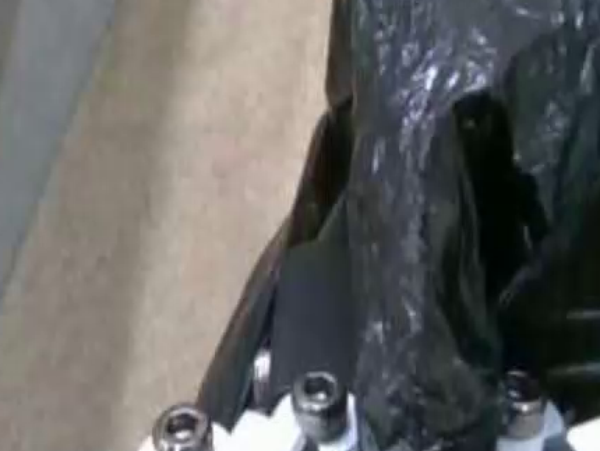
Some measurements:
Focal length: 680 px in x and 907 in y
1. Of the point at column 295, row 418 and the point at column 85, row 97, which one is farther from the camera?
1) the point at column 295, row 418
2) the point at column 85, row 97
2)
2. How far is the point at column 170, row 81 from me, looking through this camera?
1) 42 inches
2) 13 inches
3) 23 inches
3)
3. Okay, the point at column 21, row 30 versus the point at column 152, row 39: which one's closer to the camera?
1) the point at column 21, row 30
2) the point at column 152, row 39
1)
